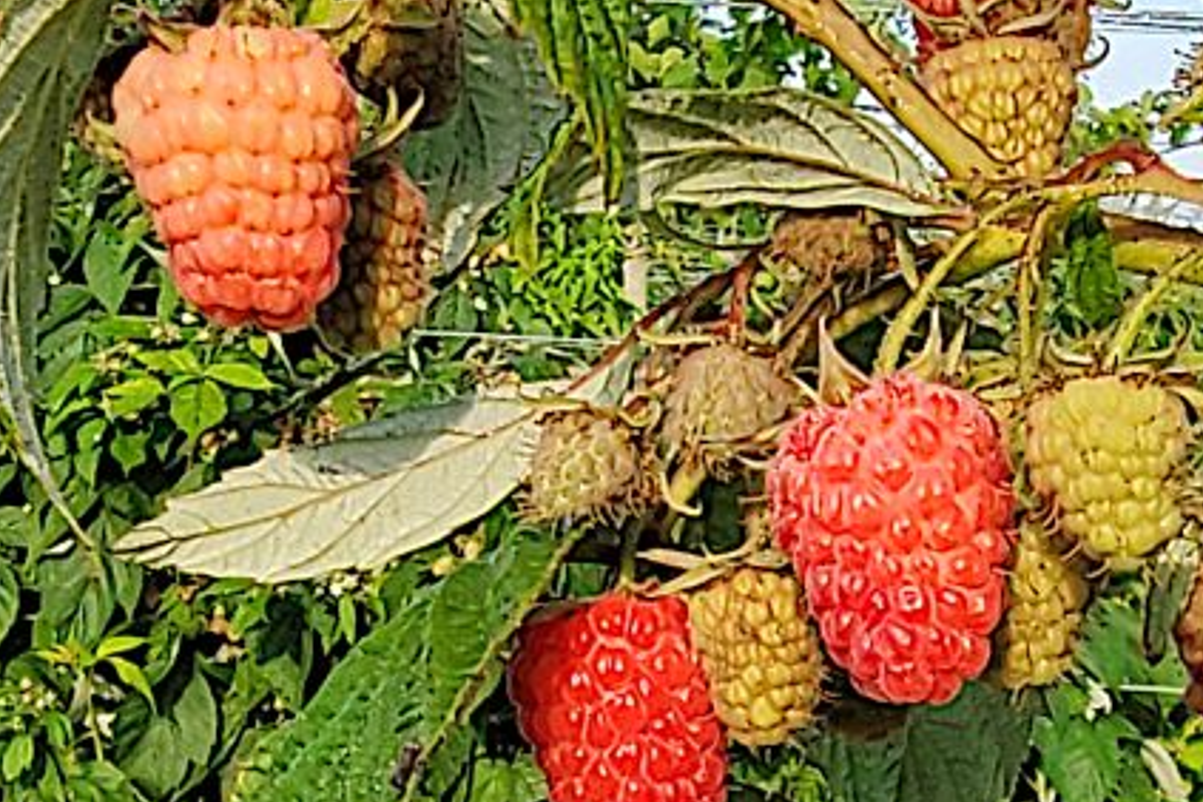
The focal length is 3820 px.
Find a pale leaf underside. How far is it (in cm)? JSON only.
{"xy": [348, 496], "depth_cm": 37.9}
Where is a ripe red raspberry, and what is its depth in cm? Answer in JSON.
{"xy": [900, 533], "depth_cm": 31.7}
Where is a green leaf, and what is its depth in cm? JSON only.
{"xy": [52, 98], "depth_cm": 32.6}
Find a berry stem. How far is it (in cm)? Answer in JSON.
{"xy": [831, 32], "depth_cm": 34.6}
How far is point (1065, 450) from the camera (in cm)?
32.3
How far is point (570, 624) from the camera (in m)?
0.347
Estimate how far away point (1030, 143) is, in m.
0.357
